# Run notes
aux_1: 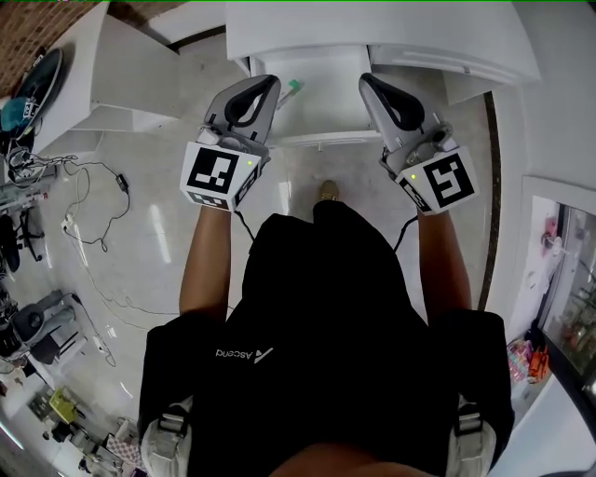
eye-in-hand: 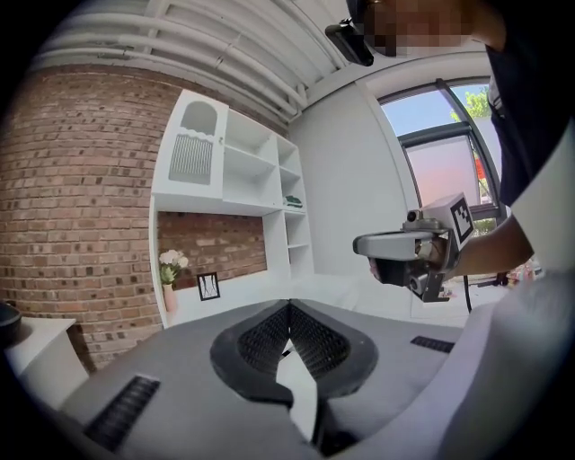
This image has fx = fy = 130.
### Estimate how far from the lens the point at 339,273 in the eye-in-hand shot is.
approximately 48.0 inches

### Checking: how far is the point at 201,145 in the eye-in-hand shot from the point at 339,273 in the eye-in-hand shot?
approximately 55.7 inches

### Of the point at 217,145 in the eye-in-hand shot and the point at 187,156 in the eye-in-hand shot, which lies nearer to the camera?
the point at 187,156 in the eye-in-hand shot

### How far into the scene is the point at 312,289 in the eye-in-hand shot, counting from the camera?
approximately 29.0 inches

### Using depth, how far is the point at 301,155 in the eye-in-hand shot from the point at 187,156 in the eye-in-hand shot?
approximately 53.4 inches

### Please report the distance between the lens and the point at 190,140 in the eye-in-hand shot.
approximately 19.9 inches

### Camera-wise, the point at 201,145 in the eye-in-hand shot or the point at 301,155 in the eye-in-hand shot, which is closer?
the point at 201,145 in the eye-in-hand shot

